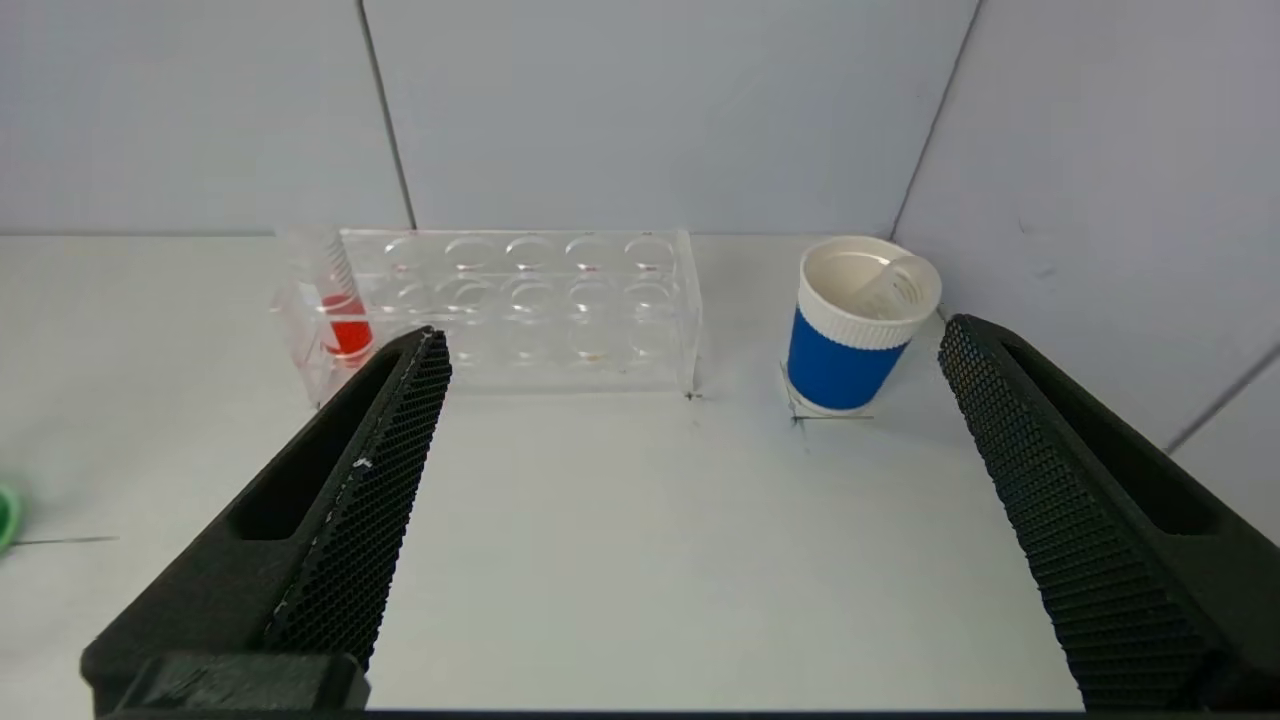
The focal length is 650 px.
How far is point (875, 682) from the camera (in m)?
0.30
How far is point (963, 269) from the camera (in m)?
0.46
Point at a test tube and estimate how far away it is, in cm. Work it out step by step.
Position in the image: (322, 266)
Edges: (309, 303), (355, 286)
Span in the image = √((355 − 309)² + (303 − 286)²) = 49 px
Actual span ≈ 2.5 cm
Distance from the camera = focal length × actual span ÷ span in the image = 650 × 2.5 ÷ 49 = 33.2 cm
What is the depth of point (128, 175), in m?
0.47
